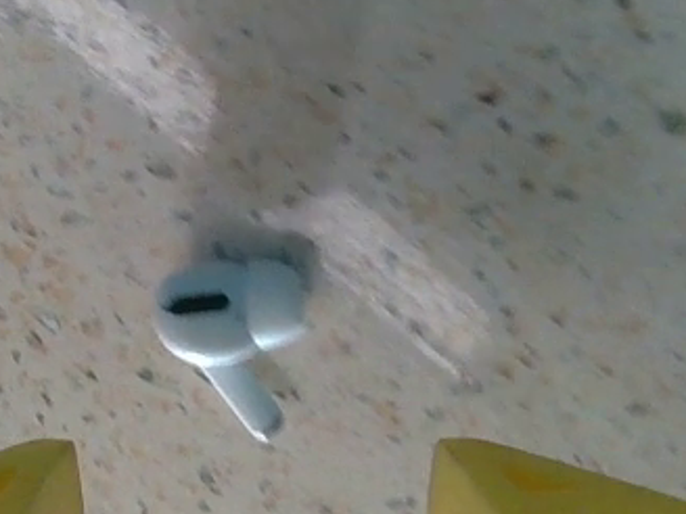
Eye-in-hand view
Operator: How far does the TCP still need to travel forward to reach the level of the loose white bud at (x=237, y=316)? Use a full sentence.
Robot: For the fingertips to be even with the loose white bud at (x=237, y=316), the arm must advance 2.8 cm.
